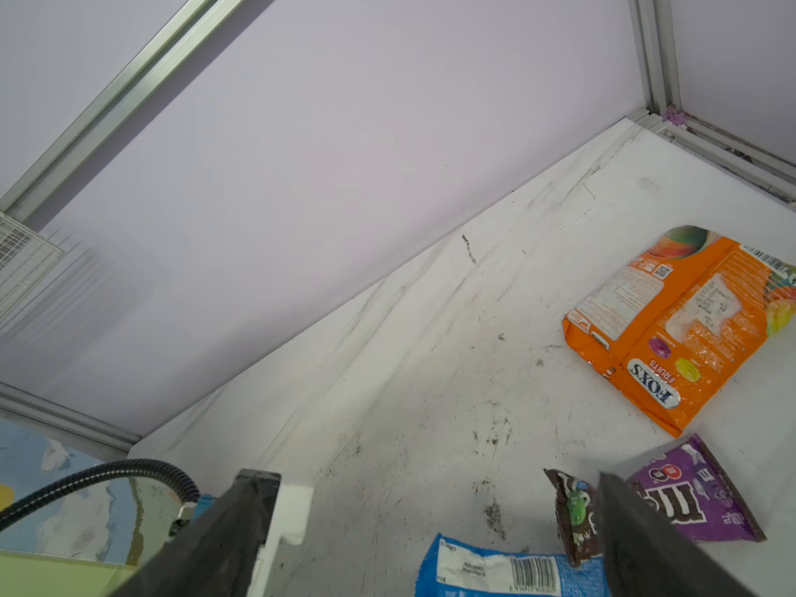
> Which way should the gripper move sideways to bump into the dark purple bar wrapper, left or right, from the camera's view?
right
> If the photo were flipped horizontally, which side would the dark purple bar wrapper be on, left or right?
left
> With respect to the orange packet seen at 686,311, does a leftward slide of the gripper in the camera image move it toward it or away from it?
away from it
